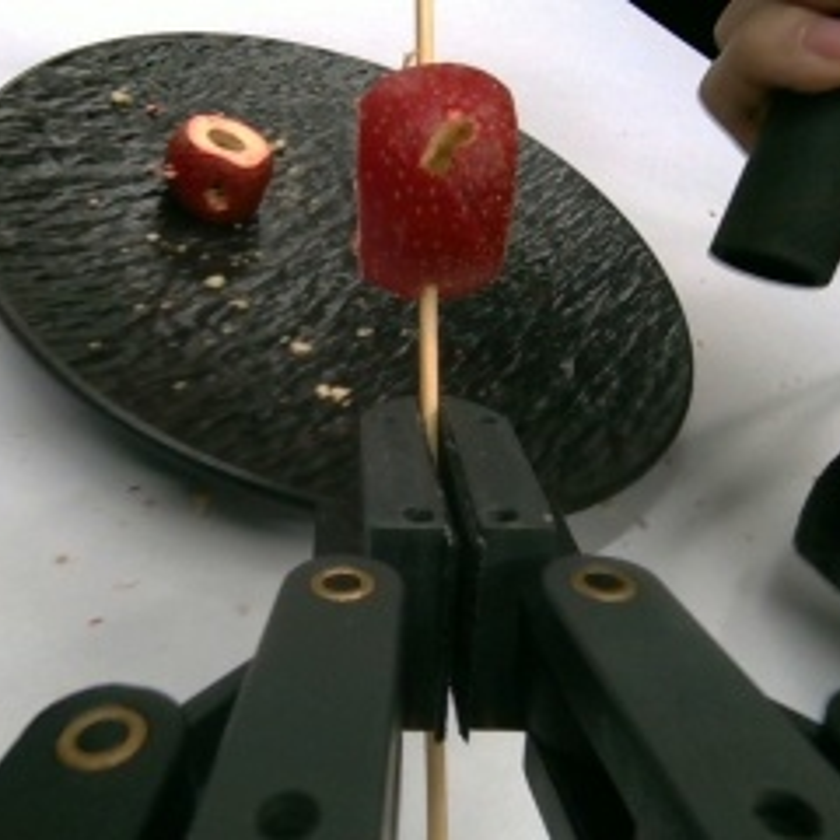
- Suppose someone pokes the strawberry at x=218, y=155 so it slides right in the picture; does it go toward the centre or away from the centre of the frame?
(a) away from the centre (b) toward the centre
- (b) toward the centre
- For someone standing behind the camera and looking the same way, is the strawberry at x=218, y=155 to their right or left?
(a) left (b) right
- (a) left
